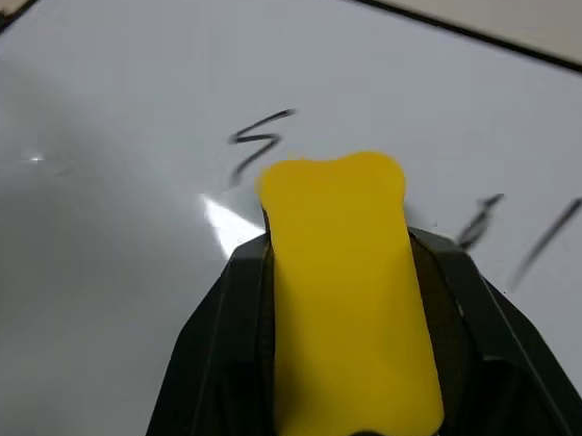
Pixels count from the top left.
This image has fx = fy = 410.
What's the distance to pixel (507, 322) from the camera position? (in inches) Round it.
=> Approximately 3 in.
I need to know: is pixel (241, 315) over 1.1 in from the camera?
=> Yes.
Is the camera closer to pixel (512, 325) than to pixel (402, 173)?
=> Yes.
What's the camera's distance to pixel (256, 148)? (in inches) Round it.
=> Approximately 5 in.
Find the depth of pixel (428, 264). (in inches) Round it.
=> Approximately 3 in.
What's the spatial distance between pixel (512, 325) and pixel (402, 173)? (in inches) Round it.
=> Approximately 2 in.
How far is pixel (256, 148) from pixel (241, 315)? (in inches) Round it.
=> Approximately 3 in.
